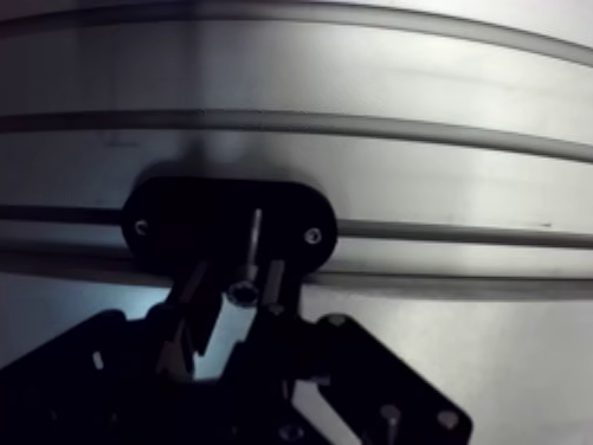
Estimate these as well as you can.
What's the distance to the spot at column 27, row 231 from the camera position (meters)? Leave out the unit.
0.223
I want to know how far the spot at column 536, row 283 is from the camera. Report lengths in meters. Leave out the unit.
0.226
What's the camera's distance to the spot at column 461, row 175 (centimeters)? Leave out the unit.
20.5
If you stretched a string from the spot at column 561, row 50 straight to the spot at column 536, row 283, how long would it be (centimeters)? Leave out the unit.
12.7
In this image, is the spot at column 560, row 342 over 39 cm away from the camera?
no
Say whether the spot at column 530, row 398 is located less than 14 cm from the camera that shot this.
no
